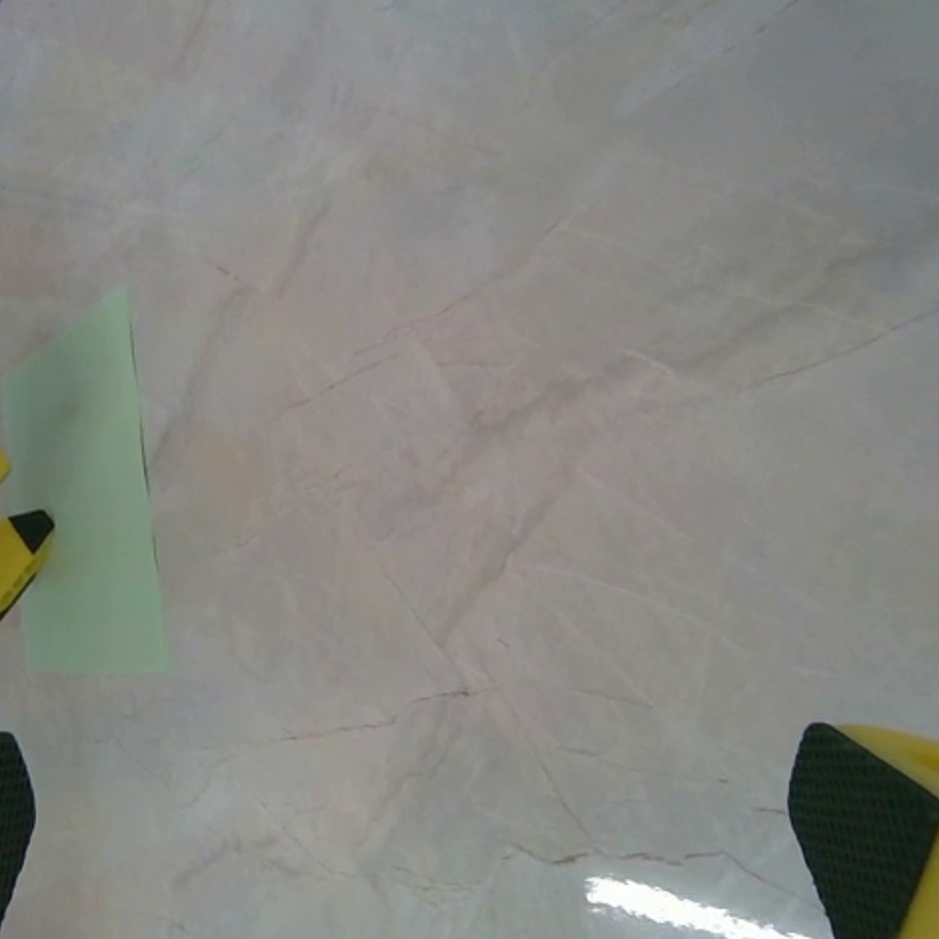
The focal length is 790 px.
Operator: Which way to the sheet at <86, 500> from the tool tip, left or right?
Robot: left
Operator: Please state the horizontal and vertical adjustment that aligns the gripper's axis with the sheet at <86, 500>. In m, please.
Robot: left: 0.176m, down: 0.135m
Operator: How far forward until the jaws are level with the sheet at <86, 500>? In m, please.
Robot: roughly 0.318m
